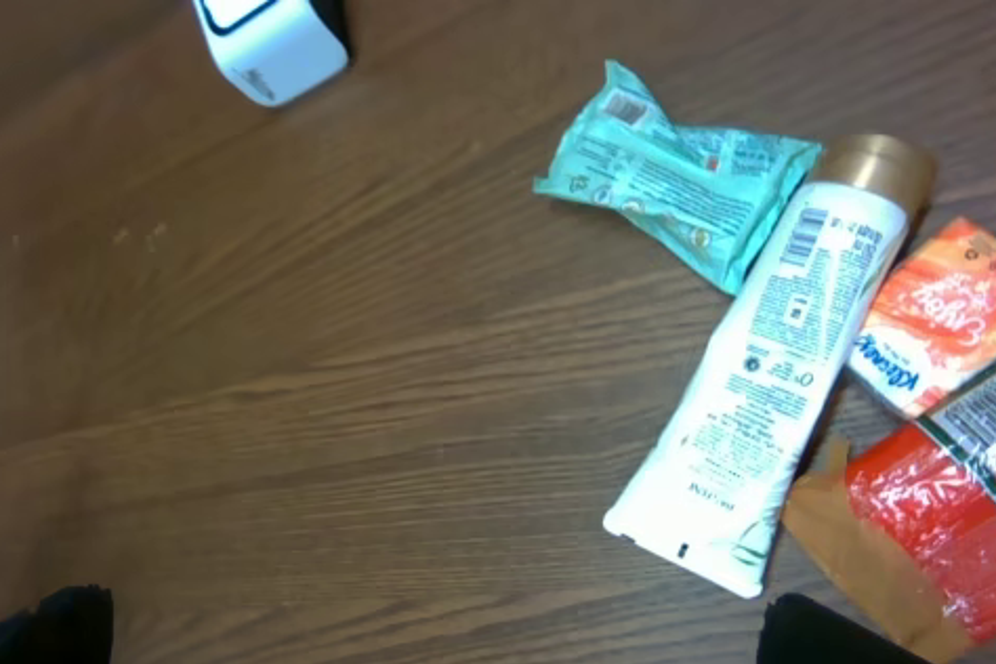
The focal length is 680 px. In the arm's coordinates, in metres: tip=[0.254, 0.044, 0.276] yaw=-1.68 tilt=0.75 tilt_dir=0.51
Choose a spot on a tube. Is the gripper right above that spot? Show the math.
Tube: at (698, 507)
Spot straight below the gripper: (694, 530)
Error right in the image ≈ 0.003 m
Error up in the image ≈ 0.011 m
Image right, in the arm's axes = (cos(yaw), sin(yaw)) = (cos(-1.68), sin(-1.68)) = (-0.109, -0.994)
Image up, in the arm's axes = (-sin(yaw), cos(yaw)) = (0.994, -0.109)
Move = error right * image right + error up * image up = 0.003 * (-0.109, -0.994) + 0.011 * (0.994, -0.109) = (0.011, -0.004) m
Target = tip + move = (0.254, 0.044) + (0.011, -0.004) = (0.265, 0.040) m
Length of the move = sqrt(0.011^2 + (-0.004)^2) = 0.012 m
Lined up (within 0.02 m)? 0.012 < 0.02, so yes
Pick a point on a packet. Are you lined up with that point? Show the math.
Packet: at (959, 526)
Spot straight below the gripper: (694, 530)
Error right in the image ≈ 0.098 m
Error up in the image ≈ 0.006 m
Image right, in the arm's axes = (cos(yaw), sin(yaw)) = (cos(-1.68), sin(-1.68)) = (-0.109, -0.994)
Image up, in the arm's axes = (-sin(yaw), cos(yaw)) = (0.994, -0.109)
Move = error right * image right + error up * image up = 0.098 * (-0.109, -0.994) + 0.006 * (0.994, -0.109) = (-0.005, -0.098) m
Target = tip + move = (0.254, 0.044) + (-0.005, -0.098) = (0.249, -0.054) m
Length of the move = sqrt((-0.005)^2 + (-0.098)^2) = 0.098 m
Lined up (within 0.02 m)? 0.098 >= 0.02, so no
